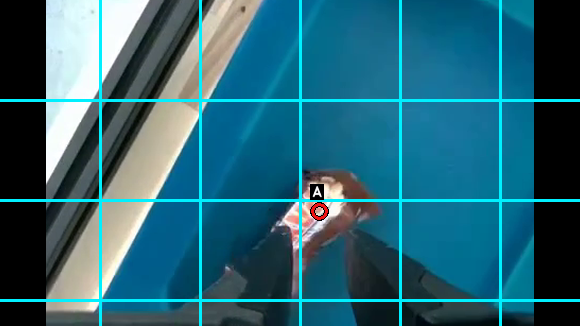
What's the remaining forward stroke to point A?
Point A is 51 mm ahead.
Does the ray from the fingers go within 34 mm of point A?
yes
